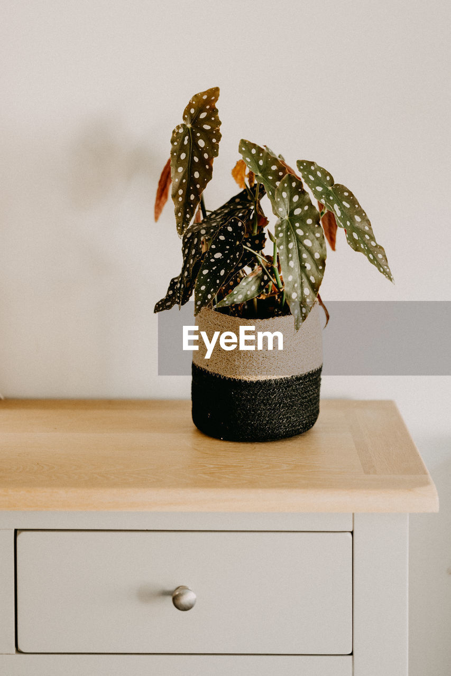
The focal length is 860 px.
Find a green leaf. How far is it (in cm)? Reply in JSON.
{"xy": [299, 246], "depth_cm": 99.6}
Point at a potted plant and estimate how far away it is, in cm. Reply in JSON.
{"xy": [255, 277], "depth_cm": 109.5}
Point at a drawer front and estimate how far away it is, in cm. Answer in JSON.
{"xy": [206, 563], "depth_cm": 104.4}
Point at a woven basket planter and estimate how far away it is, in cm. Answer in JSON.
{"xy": [258, 381], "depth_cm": 113.0}
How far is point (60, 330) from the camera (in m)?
1.40
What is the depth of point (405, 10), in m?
1.31
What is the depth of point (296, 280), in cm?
98.8
